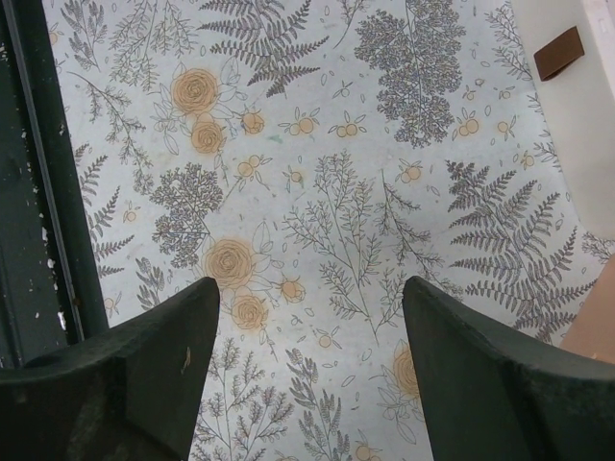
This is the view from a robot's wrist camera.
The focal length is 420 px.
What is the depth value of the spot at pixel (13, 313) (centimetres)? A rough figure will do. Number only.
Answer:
34
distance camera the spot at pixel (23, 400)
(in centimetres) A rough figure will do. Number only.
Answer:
5
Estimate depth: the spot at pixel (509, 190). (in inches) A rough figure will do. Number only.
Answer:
13
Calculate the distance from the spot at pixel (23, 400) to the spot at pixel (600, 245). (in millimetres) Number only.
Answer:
371
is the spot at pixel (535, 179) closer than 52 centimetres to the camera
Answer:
yep
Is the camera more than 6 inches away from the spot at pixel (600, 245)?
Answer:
yep
